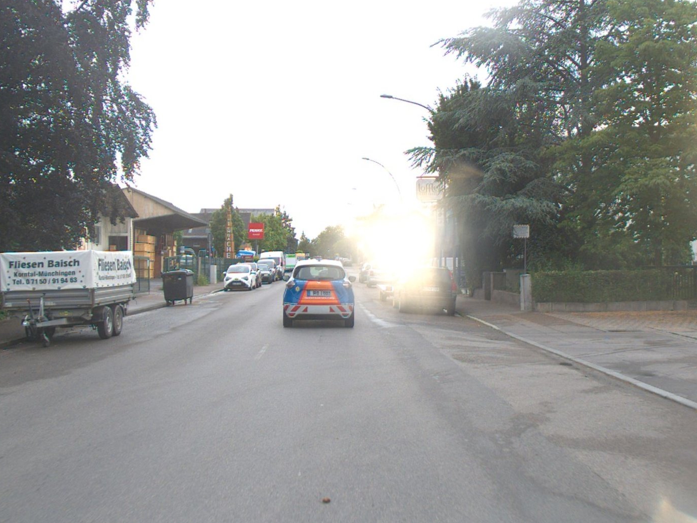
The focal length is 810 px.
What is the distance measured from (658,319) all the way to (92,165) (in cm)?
1572

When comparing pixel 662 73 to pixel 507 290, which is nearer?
pixel 662 73

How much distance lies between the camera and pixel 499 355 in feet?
47.8

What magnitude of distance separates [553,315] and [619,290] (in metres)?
2.68

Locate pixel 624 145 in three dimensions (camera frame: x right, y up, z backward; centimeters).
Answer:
(830, 332, -2448)

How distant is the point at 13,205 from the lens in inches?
905

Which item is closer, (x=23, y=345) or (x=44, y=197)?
(x=23, y=345)

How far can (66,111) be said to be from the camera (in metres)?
22.8

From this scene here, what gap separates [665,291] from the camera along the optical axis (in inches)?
959

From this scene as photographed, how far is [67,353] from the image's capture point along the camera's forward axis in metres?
14.8

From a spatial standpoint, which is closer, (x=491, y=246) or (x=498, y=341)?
(x=498, y=341)

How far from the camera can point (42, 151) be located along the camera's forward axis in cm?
2349

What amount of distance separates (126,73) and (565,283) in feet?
48.2

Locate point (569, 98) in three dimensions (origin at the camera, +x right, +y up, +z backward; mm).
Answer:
(7470, 5254, -27517)

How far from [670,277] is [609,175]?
570 centimetres

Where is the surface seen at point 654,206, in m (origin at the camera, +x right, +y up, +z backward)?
(9.10, 1.57, -24.25)

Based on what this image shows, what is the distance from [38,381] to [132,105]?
53.5 feet

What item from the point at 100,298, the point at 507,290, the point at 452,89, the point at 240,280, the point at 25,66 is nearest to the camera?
the point at 100,298

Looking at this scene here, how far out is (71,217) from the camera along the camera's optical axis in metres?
23.5

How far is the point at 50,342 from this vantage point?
15.8 m

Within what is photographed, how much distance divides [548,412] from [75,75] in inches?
692

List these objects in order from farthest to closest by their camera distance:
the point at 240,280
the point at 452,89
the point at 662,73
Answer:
1. the point at 240,280
2. the point at 452,89
3. the point at 662,73

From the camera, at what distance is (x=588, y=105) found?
26.1m
